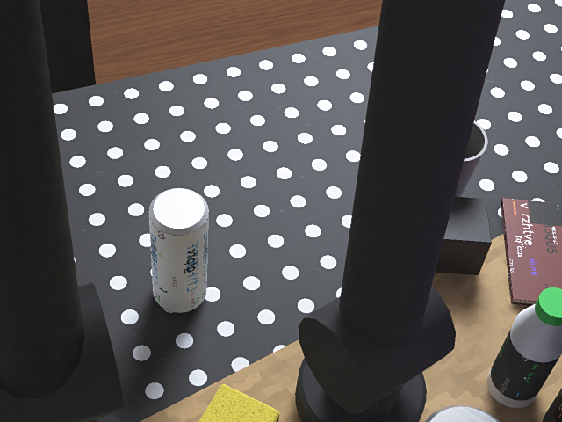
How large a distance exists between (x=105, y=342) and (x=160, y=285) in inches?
10.63

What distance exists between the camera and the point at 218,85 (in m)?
1.142

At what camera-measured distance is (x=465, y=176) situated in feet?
3.224

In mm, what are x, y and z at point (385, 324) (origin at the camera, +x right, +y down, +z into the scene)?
(80, 86, 733)

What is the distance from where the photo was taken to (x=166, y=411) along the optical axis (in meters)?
0.873

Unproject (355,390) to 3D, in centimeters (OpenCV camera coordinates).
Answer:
(5.9, 14.3, 76.7)

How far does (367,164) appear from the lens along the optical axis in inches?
24.83

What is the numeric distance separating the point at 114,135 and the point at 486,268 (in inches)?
17.05

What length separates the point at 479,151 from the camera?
989 mm

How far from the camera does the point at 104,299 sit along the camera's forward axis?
0.945m

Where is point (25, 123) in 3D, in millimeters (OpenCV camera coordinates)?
(-106, -36, 399)

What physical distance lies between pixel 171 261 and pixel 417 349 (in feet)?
0.785

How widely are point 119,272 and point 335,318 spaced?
0.287 m

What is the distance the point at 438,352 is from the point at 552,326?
0.102 m

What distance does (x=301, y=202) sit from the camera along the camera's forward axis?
104.0 cm

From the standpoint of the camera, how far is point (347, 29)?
2.546 meters

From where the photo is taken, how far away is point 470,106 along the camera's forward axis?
578mm

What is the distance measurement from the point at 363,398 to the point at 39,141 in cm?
42.2
